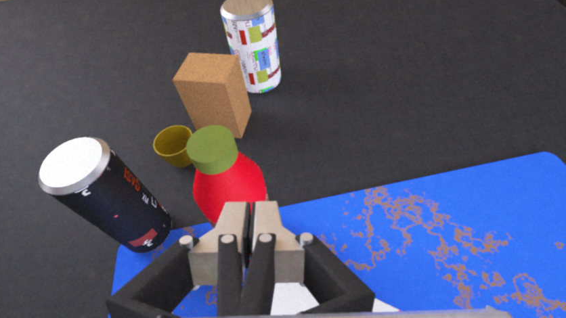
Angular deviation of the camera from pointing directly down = 36 deg
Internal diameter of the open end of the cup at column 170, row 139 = 4.5 cm
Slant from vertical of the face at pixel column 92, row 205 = 0 deg
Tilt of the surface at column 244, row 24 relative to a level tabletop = 90 deg
